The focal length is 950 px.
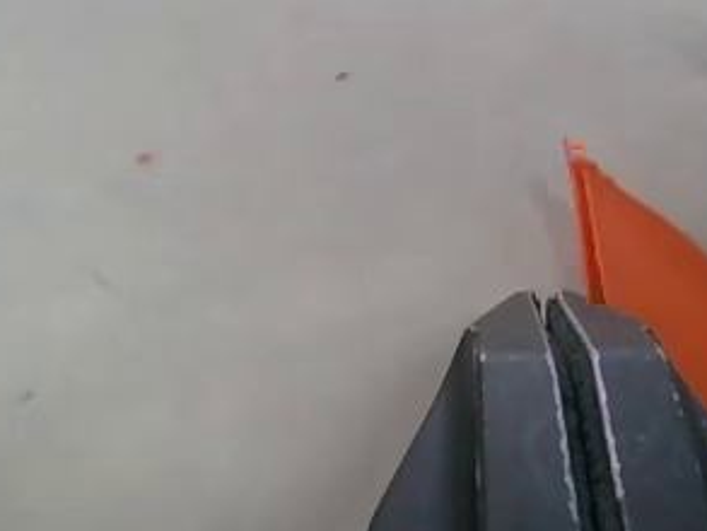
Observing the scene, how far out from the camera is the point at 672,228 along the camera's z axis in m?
0.123

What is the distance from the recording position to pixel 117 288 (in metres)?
0.114

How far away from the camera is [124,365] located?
108 mm

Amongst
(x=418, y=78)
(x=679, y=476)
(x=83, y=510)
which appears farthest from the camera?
(x=418, y=78)

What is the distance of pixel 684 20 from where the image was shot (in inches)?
5.79

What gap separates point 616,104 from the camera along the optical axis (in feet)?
0.444

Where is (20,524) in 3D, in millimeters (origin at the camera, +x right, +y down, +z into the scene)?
(-32, 26, 98)

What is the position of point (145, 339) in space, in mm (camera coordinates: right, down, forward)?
(-23, 8, 110)

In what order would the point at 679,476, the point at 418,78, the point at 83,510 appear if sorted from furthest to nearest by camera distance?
1. the point at 418,78
2. the point at 83,510
3. the point at 679,476

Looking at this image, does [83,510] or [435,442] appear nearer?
[435,442]

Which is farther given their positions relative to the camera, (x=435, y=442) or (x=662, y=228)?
(x=662, y=228)

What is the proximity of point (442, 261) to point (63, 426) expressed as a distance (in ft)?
0.154

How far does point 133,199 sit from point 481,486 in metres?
0.071

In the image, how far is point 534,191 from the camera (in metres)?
0.125

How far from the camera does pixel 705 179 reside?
128mm

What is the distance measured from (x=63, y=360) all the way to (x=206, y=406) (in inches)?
0.66

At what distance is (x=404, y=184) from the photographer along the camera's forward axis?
0.409 feet

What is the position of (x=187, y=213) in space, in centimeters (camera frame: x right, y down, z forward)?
(-2.0, -0.6, 12.0)

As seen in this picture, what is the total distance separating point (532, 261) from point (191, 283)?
0.041 metres

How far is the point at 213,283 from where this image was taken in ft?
0.376

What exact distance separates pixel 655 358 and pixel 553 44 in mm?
81

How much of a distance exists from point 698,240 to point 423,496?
7.1cm

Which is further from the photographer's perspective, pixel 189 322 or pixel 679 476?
pixel 189 322
